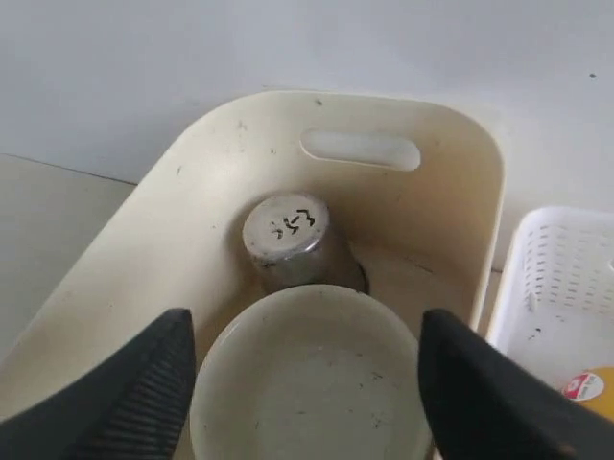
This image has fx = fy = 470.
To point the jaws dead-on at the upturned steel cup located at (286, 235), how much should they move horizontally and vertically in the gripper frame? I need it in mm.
11 millimeters left, then 40 millimeters down
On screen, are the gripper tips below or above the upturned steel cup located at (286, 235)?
below
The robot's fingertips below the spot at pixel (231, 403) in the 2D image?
no
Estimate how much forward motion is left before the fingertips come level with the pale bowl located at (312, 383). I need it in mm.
138 millimeters
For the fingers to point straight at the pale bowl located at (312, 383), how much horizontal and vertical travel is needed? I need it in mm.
5 millimeters right, then 130 millimeters down
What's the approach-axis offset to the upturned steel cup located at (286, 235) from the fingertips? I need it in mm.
161 millimeters
